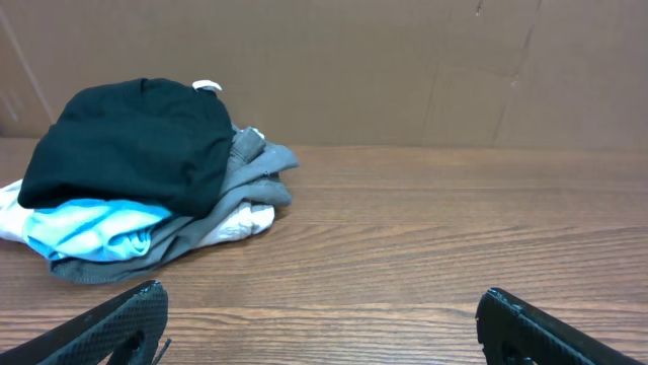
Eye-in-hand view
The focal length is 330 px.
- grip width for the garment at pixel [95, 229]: 5.2 centimetres
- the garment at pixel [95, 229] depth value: 28.4 centimetres
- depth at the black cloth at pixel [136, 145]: 30.9 centimetres
